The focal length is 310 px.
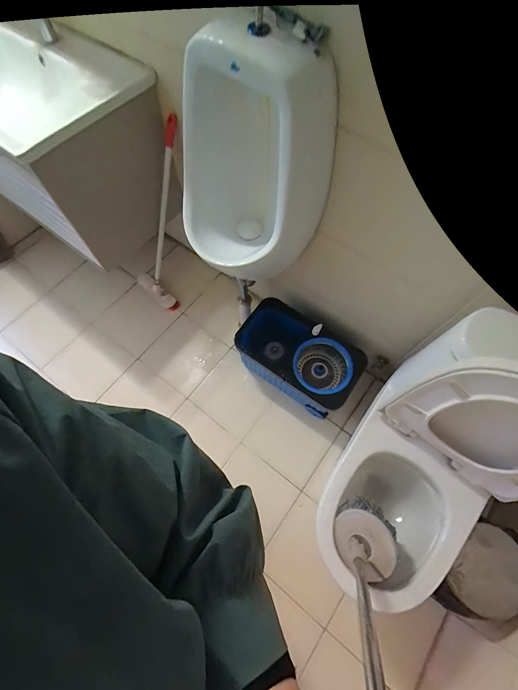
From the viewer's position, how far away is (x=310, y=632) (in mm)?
1051

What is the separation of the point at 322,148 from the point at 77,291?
1328 mm

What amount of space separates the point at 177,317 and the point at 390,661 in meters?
1.492

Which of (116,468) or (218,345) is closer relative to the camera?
(116,468)

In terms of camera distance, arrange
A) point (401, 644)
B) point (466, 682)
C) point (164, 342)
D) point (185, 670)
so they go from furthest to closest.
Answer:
1. point (164, 342)
2. point (401, 644)
3. point (466, 682)
4. point (185, 670)

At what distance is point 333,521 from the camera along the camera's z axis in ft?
2.725

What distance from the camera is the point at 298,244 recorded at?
899 mm

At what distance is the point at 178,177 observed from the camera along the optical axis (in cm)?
108.2

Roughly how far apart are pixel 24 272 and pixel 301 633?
1.895 meters

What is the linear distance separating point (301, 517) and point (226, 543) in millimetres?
1079

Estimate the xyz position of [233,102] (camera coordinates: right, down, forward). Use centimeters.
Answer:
(-6.4, -60.3, 77.6)

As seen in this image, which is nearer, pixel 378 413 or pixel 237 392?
pixel 378 413

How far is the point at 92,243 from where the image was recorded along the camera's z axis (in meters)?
1.250

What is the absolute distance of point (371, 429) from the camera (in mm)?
932

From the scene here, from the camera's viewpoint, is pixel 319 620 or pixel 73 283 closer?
pixel 319 620

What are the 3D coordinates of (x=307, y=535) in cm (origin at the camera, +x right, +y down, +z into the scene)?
(18.0, 70.2, 114.8)

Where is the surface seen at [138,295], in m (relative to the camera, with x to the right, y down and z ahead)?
(-0.572, -0.233, 1.476)

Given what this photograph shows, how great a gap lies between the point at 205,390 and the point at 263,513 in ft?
1.752

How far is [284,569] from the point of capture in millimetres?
1129

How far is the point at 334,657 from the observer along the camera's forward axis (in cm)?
100.2

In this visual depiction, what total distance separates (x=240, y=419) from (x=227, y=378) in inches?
7.49

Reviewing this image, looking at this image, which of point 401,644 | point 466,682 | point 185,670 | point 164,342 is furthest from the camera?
point 164,342

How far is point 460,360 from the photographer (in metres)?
0.634
